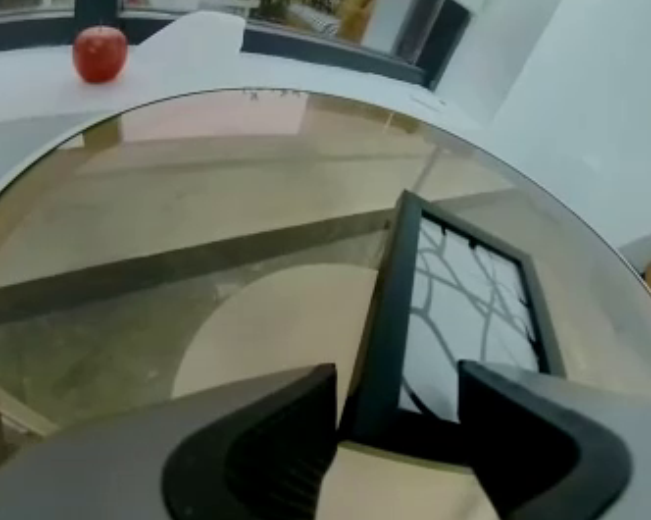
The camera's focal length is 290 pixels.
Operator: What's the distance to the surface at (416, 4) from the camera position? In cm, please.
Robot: 73.2
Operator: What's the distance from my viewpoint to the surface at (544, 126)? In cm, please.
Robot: 85.4
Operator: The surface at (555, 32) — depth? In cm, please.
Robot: 48.8
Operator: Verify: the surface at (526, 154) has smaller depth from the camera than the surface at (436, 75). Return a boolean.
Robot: False
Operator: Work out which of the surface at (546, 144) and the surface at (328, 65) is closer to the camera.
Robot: surface at (328, 65)
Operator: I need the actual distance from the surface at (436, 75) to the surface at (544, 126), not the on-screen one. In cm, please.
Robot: 50.8
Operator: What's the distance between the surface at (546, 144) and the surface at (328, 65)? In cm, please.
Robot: 101.4
